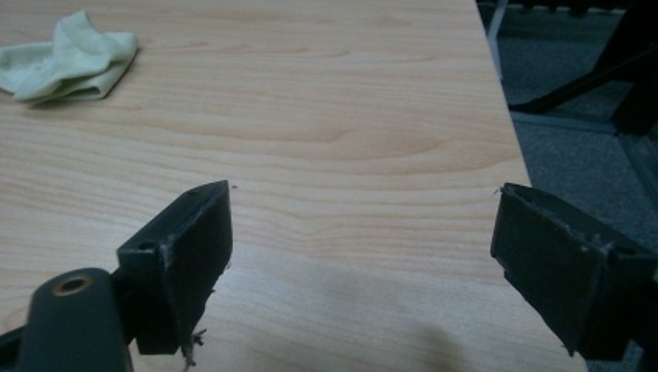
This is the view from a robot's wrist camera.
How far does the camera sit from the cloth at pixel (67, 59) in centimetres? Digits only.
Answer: 22.9
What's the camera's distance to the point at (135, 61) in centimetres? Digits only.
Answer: 25.9
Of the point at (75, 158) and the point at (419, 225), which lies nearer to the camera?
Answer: point at (419, 225)
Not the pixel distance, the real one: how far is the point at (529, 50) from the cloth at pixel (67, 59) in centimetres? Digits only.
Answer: 175.1
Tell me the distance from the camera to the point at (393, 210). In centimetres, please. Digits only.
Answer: 15.6
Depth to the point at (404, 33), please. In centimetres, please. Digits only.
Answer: 28.4
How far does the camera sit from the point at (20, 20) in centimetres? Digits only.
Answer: 31.7
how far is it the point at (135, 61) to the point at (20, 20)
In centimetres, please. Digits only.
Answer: 16.4
